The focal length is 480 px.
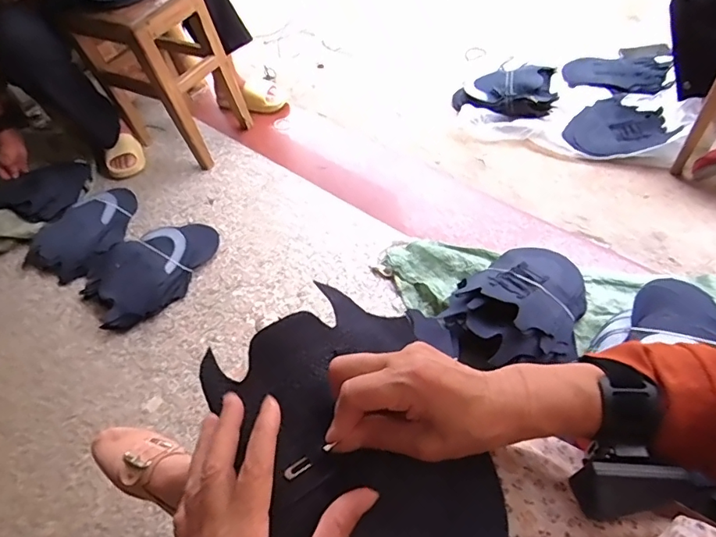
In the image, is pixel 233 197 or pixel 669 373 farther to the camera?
pixel 233 197

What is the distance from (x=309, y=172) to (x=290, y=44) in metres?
0.761

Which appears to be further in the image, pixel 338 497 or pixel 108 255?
pixel 108 255

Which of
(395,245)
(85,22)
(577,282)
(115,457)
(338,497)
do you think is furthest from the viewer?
(85,22)

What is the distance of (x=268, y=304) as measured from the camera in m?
1.073

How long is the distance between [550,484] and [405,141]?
3.777 feet

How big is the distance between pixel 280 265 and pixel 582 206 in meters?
0.735

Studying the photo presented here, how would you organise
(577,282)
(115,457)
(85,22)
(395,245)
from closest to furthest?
1. (115,457)
2. (577,282)
3. (395,245)
4. (85,22)

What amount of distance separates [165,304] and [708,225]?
1268mm

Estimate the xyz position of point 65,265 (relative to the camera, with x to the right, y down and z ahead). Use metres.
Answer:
(-0.716, -0.007, 1.236)

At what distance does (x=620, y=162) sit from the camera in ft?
4.105

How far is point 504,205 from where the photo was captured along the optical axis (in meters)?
1.153

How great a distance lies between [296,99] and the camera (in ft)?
5.267

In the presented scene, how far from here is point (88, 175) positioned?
1.461 m

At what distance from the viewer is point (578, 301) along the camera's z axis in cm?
88.1

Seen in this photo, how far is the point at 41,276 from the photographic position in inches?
48.90

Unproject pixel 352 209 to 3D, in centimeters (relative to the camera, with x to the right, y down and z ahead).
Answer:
(-1.2, -14.7, 121.1)

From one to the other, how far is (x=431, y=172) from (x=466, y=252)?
31.2 cm

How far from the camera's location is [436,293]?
98.7 centimetres

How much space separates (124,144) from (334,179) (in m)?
0.635

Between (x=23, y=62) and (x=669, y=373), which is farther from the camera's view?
(x=23, y=62)

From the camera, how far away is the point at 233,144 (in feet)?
4.806

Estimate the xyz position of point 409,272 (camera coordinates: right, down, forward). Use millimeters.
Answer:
(113, 8, 1043)
